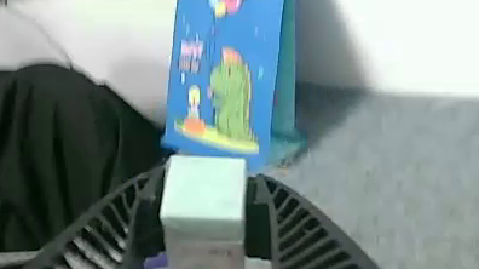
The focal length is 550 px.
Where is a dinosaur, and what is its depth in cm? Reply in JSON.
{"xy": [231, 99], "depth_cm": 62.2}
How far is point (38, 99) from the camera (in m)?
0.88
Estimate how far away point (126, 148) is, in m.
0.82
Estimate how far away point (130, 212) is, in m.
0.11
